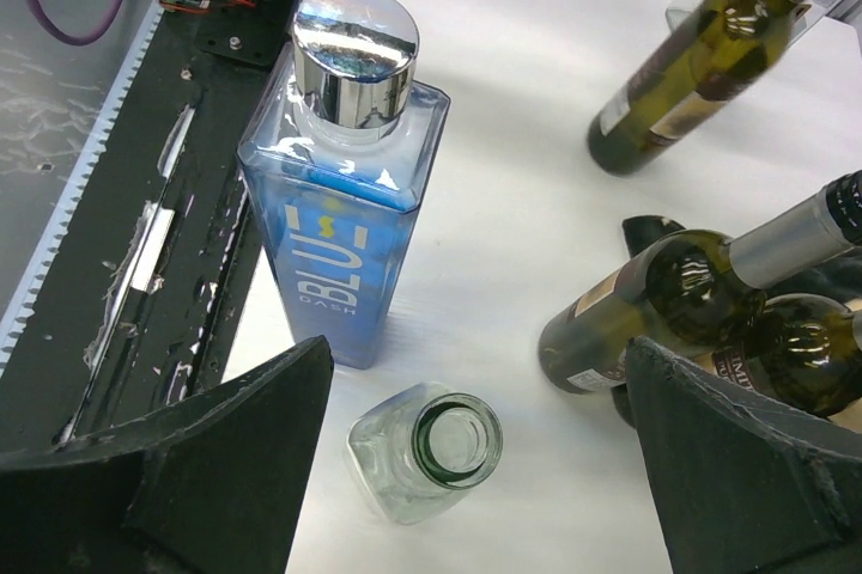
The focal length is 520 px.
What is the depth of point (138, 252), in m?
0.395
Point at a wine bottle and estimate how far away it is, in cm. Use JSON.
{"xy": [726, 44], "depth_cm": 37.6}
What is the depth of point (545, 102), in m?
0.555
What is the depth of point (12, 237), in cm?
37.7
